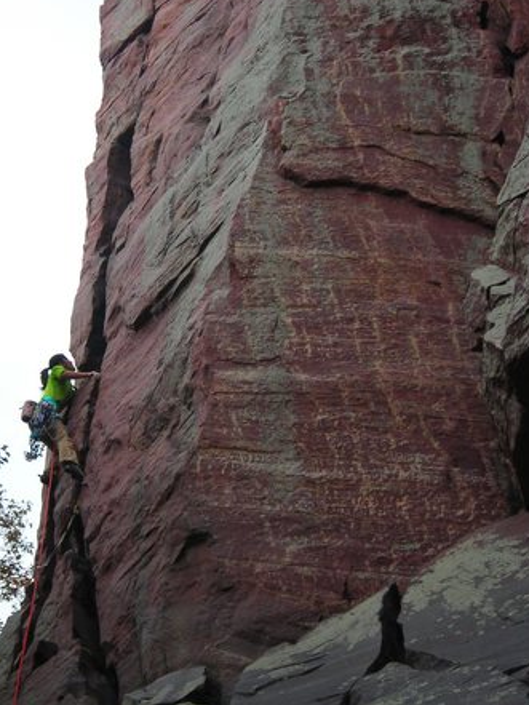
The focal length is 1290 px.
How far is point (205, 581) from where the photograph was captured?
36.3 feet

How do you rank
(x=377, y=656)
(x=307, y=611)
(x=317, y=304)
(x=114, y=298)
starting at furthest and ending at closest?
1. (x=114, y=298)
2. (x=317, y=304)
3. (x=307, y=611)
4. (x=377, y=656)

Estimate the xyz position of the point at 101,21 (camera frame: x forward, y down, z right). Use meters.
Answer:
(21.38, -5.47, -2.69)

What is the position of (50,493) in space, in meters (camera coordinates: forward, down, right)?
(15.39, 1.69, -2.57)

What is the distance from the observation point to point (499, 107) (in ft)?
46.3

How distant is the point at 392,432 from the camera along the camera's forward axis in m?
11.6

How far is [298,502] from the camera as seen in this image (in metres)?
11.2

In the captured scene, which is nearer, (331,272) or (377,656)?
(377,656)

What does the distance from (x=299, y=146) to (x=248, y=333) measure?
2.41 meters

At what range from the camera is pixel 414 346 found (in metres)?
12.2

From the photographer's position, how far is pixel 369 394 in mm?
11847

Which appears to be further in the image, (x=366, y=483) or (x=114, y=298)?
(x=114, y=298)

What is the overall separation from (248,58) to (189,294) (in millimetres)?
3594

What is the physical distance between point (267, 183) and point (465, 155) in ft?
7.02

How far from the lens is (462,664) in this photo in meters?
8.64

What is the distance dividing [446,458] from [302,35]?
5794mm

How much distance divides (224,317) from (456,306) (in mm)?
2259

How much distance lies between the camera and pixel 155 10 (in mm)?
19704

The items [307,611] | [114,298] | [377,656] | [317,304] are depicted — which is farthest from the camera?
[114,298]

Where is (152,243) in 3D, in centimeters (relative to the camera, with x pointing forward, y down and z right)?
(1552, -131, -135)

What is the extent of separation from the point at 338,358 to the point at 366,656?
3690mm

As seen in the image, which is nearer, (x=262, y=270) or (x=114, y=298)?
(x=262, y=270)

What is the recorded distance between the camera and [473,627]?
9086mm
